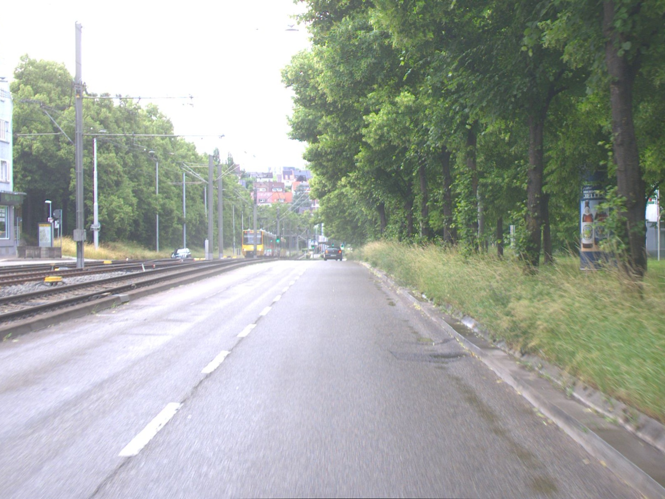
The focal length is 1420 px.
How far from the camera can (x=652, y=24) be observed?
1620cm

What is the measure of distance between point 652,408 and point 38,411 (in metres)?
5.27

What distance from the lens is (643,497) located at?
848cm

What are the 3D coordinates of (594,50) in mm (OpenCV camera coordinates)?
(3702, -2791, 20047)

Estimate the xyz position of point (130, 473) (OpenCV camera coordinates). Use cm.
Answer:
(-130, 144, 920)

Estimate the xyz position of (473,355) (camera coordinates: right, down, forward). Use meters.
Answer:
(1.89, 1.41, 19.09)

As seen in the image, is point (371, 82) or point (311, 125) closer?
point (371, 82)

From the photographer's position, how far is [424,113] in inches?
1731

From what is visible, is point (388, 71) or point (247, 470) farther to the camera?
point (388, 71)

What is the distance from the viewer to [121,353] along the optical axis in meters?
18.2

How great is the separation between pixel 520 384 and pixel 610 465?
16.6ft

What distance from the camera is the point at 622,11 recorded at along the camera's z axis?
1639cm

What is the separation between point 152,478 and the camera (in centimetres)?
897

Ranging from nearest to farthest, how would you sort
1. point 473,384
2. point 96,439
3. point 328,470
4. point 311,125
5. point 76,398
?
point 328,470, point 96,439, point 76,398, point 473,384, point 311,125

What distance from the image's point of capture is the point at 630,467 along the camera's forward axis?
909 centimetres

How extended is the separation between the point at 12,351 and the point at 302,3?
6104 millimetres

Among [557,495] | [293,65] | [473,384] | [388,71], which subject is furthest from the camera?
[293,65]

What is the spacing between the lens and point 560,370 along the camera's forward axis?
1425 centimetres

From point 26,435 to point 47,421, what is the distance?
0.73m

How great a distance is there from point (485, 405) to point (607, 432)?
9.63 ft

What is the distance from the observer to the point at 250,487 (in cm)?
888

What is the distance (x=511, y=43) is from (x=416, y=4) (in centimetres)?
858

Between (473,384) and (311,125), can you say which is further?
(311,125)
